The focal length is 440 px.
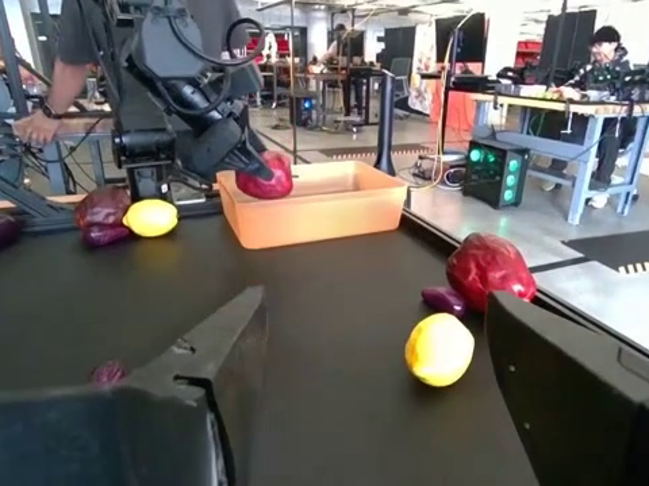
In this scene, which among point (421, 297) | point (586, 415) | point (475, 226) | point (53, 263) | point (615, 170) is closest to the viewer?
point (586, 415)

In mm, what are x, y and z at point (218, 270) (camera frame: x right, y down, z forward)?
(-128, 34, 538)

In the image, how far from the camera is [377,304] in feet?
1.508

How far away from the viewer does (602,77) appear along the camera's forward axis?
10.128 feet

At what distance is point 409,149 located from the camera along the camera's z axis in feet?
16.135

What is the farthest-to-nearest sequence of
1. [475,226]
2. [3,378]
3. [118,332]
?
[475,226] > [118,332] > [3,378]

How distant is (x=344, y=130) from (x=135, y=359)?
520.2 centimetres

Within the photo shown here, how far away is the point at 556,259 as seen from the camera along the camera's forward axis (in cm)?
264.4

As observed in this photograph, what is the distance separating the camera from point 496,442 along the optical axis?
28.9 centimetres

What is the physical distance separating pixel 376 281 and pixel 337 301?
0.215 ft

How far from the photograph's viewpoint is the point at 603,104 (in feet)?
9.613

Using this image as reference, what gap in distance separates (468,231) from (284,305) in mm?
2835

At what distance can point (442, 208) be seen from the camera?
3549mm

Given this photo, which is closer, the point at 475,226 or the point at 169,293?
the point at 169,293

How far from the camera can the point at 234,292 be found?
1.595ft

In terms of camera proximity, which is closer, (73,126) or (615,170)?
(73,126)

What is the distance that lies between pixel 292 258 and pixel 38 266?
30.9 centimetres

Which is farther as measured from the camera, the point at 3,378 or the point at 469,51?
the point at 469,51

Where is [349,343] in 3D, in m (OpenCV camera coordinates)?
(0.023, 0.091, 0.396)

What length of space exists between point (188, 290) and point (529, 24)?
15.287 feet

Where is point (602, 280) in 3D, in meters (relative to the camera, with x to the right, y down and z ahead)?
(1.580, 0.211, 2.397)

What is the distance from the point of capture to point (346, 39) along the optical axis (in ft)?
16.361

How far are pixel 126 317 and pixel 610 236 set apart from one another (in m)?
3.373
